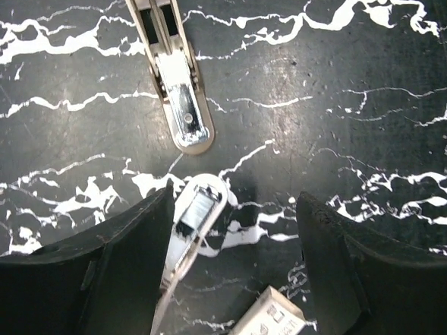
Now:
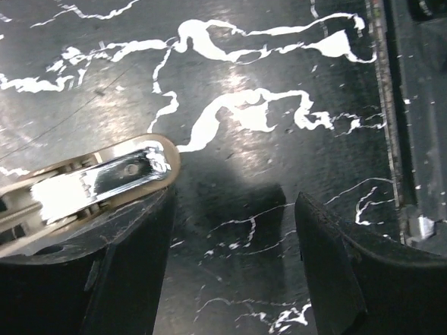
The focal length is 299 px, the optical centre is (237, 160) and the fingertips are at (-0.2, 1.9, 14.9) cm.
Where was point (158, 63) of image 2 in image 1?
out of view
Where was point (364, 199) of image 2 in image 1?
out of view
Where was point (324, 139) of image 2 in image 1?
[430, 43]
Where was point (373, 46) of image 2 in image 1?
out of view
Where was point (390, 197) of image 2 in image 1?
out of view
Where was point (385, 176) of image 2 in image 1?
out of view
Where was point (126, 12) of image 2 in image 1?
out of view
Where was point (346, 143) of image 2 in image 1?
out of view
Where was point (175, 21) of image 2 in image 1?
out of view
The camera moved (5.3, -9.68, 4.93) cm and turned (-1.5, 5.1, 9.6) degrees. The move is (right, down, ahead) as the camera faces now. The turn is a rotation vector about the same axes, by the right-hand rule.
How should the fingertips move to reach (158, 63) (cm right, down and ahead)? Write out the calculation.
Same point in image 1: out of view, so can't triangulate
Estimated depth: about 14.6 cm
Right of the camera = (x - centre x) * depth / focal length = (158 - 237) * 14.6 / 299 = -3.9 cm
Down from the camera = (y - centre y) * depth / focal length = (63 - 160) * 14.6 / 299 = -4.7 cm
Offset = (right, down, depth) - fingertips = (-3.9, -4.7, 14.6) - (-0.2, 1.9, 14.9) = (-3.7, -6.6, -0.3) cm
Would the fingertips close on that exact spot? no
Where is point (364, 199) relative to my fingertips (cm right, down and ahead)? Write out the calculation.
Same point in image 1: out of view, so can't triangulate
Estimated depth: about 17.5 cm
Right of the camera = (x - centre x) * depth / focal length = (364 - 237) * 17.5 / 299 = 7.4 cm
Down from the camera = (y - centre y) * depth / focal length = (199 - 160) * 17.5 / 299 = 2.3 cm
Offset = (right, down, depth) - fingertips = (7.4, 2.3, 17.5) - (-0.2, 1.9, 14.9) = (7.6, 0.4, 2.6) cm
Would the fingertips close on that exact spot? no
